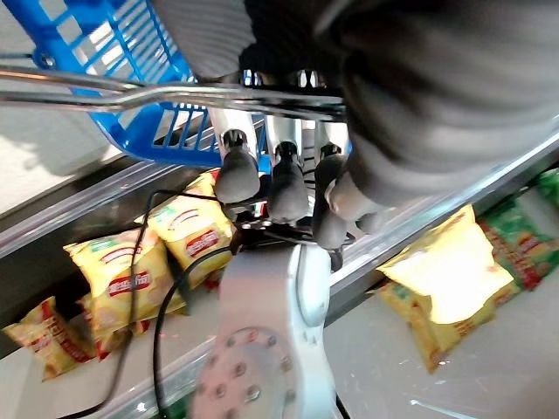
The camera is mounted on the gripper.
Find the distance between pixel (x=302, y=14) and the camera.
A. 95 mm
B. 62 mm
B. 62 mm
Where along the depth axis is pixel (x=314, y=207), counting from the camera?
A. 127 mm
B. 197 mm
A. 127 mm
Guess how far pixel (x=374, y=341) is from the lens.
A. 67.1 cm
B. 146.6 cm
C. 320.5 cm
A. 67.1 cm
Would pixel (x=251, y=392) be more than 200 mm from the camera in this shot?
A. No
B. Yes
A. No
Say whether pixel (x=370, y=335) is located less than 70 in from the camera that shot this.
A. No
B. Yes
B. Yes
